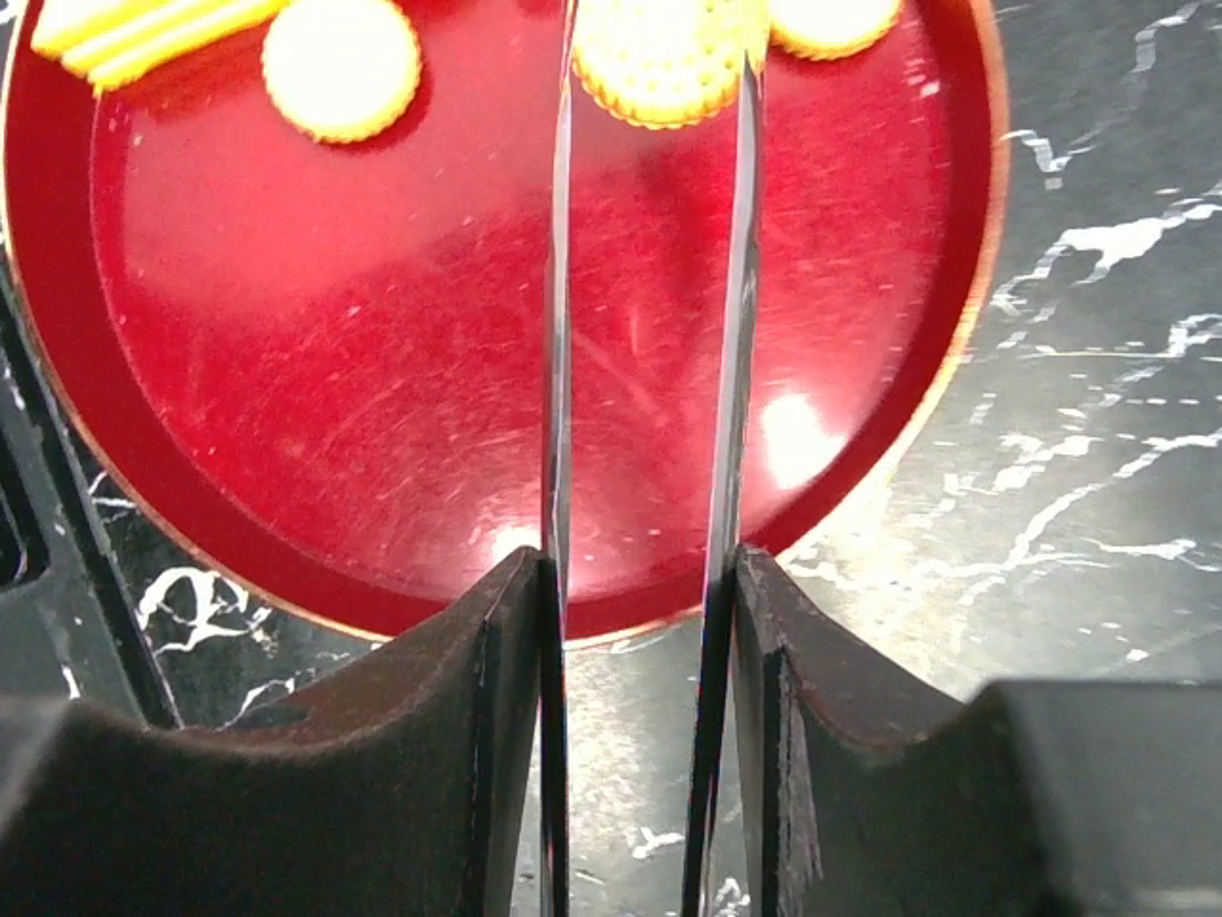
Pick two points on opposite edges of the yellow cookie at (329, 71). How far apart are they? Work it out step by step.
True span ≈ 4.8 cm
Opposite edges: (264, 71), (419, 71)
Span in pixels = 419 - 264 = 155 px
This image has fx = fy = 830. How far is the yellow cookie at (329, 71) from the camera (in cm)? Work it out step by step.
Depth = focal length × true span / span in pixels = 830 × 4.8 / 155 = 25.7 cm
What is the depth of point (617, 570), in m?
0.263
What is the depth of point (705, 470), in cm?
26.3
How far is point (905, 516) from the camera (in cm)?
26.5
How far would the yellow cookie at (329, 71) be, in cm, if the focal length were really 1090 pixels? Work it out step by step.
Depth = focal length × true span / span in pixels = 1090 × 4.8 / 155 = 33.8 cm
